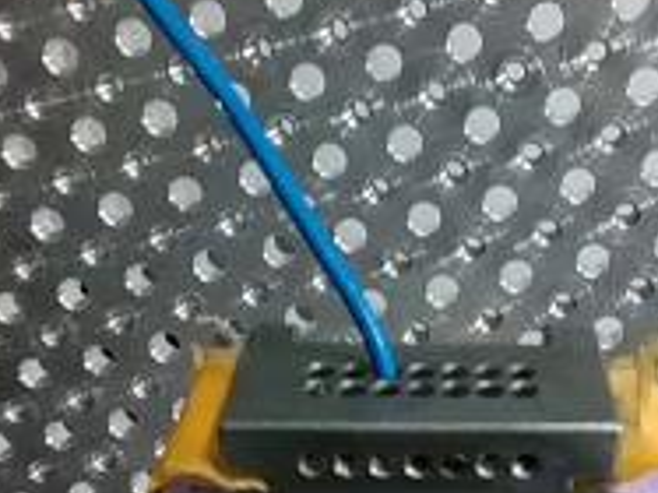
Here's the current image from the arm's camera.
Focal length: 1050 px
the surface at (x=68, y=170) depth from viewpoint: 11.4 inches
the surface at (x=406, y=54) camera distance: 10.3 inches
depth at the surface at (x=529, y=26): 10.0 inches
the surface at (x=508, y=294)–the surface at (x=406, y=54) distance: 2.6 inches
depth at the surface at (x=272, y=262): 11.3 inches
